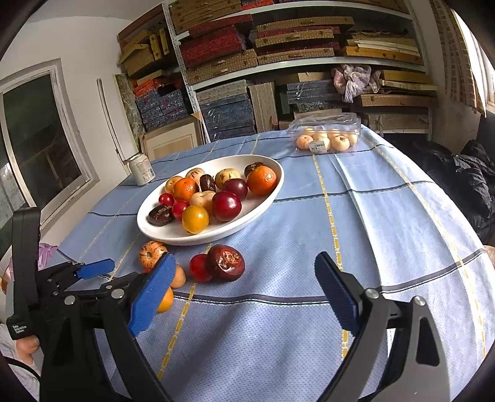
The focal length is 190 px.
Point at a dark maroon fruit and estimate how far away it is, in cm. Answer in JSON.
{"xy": [225, 264], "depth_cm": 17.8}
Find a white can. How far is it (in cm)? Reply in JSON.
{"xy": [139, 165], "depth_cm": 49.0}
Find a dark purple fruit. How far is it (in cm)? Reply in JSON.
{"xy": [160, 215], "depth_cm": 28.3}
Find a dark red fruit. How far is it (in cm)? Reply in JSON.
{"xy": [198, 271], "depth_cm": 18.6}
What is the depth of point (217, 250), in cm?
18.7
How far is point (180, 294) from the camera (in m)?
0.19
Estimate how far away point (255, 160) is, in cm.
37.3
